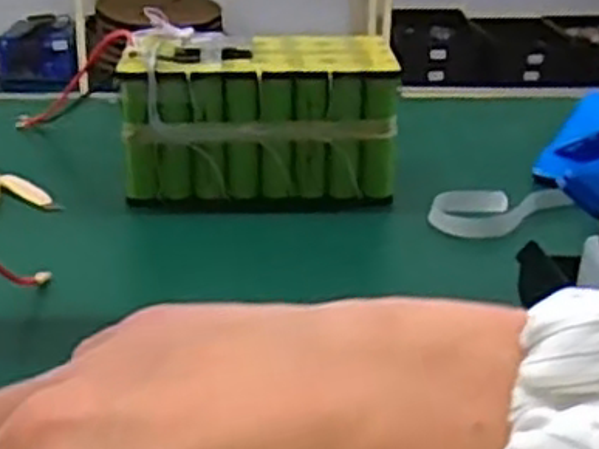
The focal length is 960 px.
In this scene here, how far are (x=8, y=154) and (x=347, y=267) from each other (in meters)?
0.463

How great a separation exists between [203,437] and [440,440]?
4.9 centimetres

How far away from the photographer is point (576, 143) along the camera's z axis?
41.06 inches

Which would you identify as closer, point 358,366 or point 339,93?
point 358,366

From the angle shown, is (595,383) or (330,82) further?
(330,82)

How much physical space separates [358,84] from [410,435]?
75.7 centimetres

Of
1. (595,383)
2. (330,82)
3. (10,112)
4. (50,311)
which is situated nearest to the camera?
(595,383)

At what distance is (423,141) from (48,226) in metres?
0.449

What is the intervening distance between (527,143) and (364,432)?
0.942 metres

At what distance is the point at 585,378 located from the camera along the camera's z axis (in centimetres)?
18.6

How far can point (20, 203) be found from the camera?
0.986m

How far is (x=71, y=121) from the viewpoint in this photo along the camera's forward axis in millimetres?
1243

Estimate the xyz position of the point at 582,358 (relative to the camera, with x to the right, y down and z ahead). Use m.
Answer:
(0.054, 0.025, 0.186)

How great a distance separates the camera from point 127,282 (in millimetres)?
856

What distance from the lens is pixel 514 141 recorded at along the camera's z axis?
110.7 centimetres

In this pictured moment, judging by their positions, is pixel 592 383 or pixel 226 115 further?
pixel 226 115

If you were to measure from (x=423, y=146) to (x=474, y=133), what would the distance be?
62mm

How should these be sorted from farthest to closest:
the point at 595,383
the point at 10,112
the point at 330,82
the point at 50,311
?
the point at 10,112 → the point at 330,82 → the point at 50,311 → the point at 595,383

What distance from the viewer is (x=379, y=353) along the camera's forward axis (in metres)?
0.205

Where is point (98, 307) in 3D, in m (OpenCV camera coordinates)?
(-0.173, 0.071, 0.822)

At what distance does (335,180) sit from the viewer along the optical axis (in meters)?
0.974

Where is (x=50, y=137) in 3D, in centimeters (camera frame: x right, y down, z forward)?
(-31.3, -11.0, 119.8)

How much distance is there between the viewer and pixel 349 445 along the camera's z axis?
0.639ft
